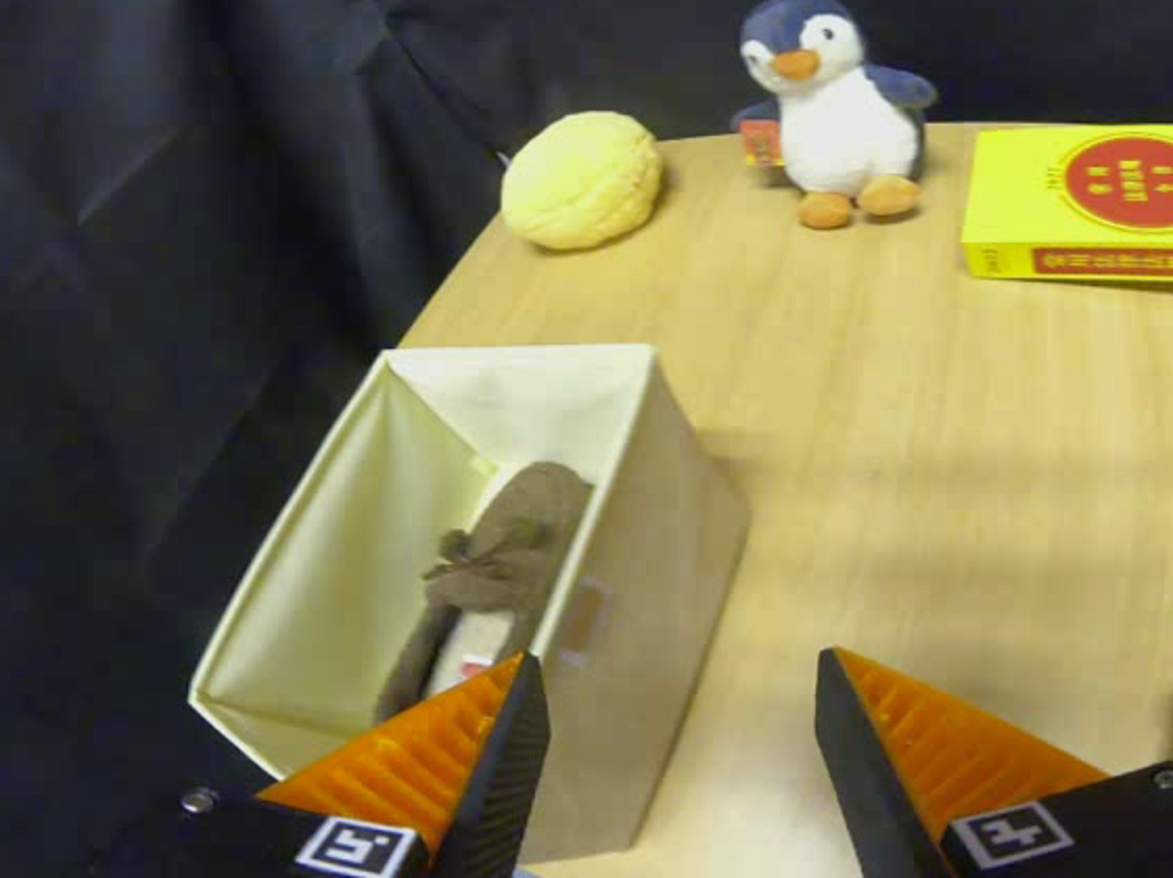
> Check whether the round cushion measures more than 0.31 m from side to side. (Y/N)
N
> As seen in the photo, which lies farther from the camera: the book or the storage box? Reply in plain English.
It's the book.
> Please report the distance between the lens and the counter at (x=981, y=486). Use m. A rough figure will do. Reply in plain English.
Maybe 0.38 m.
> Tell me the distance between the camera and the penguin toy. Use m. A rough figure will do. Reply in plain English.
0.52 m or so.
